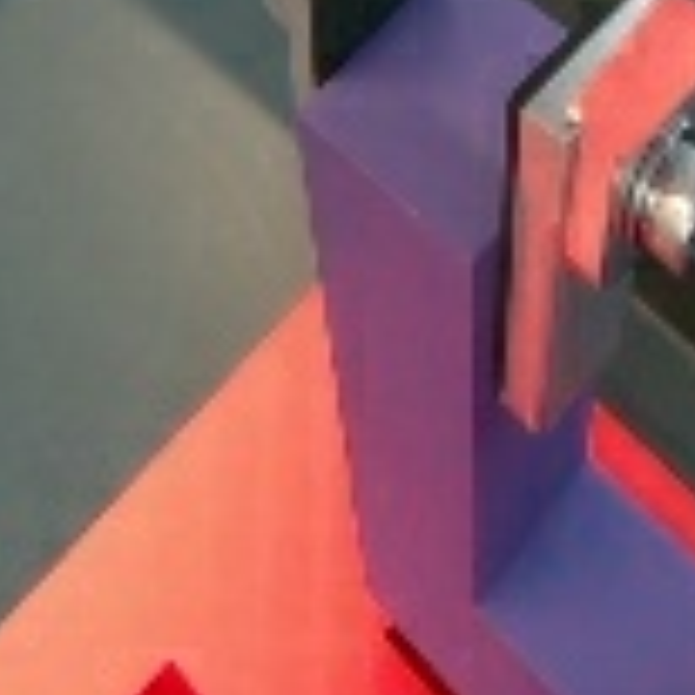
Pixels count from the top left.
The spot at pixel (232, 131) has a depth from the camera of 365 mm.
From the viewpoint of this photo, the spot at pixel (394, 637) is 221 mm away.
The estimated depth of the spot at pixel (334, 502) from the camera is 235 mm.
The spot at pixel (313, 590) sits 226 mm from the camera.
The distance from the camera to the spot at pixel (10, 124) exceeds that to the spot at pixel (259, 637) by 158 mm.
The distance from the camera to the spot at pixel (334, 590) is 225 mm.
